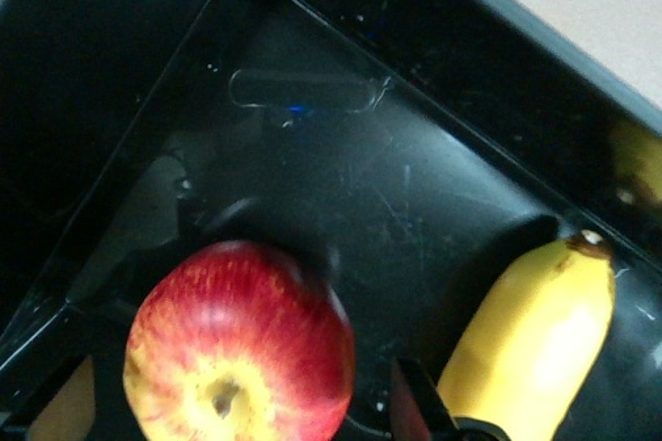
Let me know the depth of the banana located at (532, 348). [m] A rough figure will do. Number only.
=> 0.17
How should the TCP move vertically in its camera image, up or down, to point straight at the banana located at (532, 348)?
=> up
Align with the banana located at (532, 348): left or right?
=> right
